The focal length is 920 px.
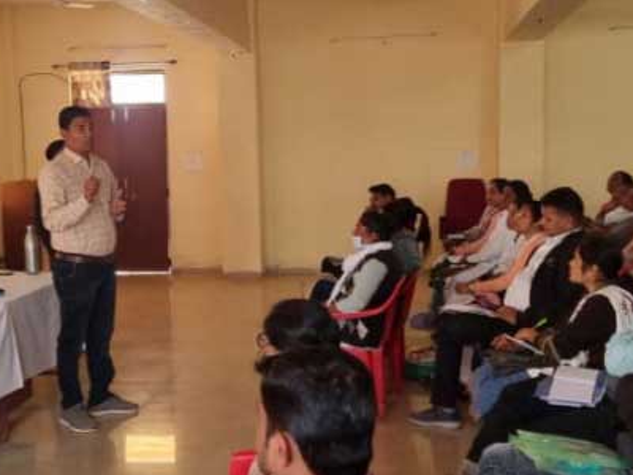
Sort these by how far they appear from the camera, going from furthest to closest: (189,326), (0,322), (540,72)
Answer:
(540,72)
(189,326)
(0,322)

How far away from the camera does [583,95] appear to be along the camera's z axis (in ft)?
27.4

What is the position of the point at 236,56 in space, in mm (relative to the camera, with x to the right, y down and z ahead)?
(-747, -1689, 8519)

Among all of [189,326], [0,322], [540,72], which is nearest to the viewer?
[0,322]

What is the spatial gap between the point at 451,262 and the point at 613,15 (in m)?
3.61

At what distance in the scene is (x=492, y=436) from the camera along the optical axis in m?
3.05

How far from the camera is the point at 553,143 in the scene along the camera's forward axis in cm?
845

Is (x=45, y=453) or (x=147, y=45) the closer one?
(x=45, y=453)

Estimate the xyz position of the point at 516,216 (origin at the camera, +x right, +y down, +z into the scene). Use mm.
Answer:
(1099, -117, 5092)

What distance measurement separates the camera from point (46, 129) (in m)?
9.13

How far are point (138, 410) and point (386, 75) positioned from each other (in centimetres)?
514

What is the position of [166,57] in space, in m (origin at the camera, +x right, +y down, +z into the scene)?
(-1.46, -1.76, 8.90)

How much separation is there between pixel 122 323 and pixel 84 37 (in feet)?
11.8

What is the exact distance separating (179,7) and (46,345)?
2.40 m

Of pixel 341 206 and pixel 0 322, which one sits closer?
pixel 0 322

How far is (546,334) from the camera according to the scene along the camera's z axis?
3.53 meters

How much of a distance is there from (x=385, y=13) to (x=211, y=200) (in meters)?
2.49

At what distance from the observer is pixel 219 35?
23.6 feet

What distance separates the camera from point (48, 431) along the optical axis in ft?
13.4

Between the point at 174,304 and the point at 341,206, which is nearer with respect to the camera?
the point at 174,304

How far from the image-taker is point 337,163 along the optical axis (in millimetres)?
8873

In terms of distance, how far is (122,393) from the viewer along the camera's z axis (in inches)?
187

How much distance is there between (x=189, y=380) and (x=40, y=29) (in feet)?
17.5
